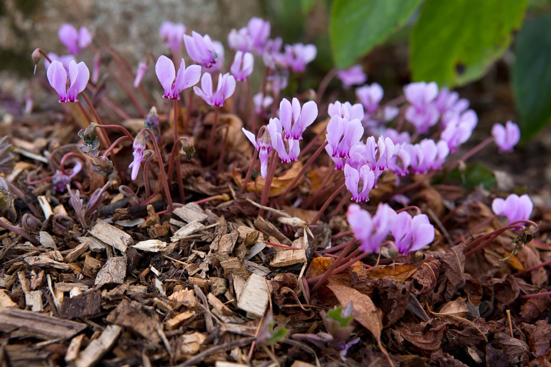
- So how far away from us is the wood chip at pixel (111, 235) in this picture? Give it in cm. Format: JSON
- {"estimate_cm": 37.8}
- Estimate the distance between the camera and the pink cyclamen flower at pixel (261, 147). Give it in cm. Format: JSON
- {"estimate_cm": 35.2}
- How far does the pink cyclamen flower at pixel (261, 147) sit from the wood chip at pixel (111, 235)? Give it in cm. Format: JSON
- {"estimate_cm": 11.0}
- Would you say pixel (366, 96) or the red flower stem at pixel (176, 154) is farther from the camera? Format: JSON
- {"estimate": "pixel (366, 96)"}
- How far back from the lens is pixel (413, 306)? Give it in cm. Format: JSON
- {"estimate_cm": 36.7}
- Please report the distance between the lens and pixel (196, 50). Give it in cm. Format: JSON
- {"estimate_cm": 37.9}
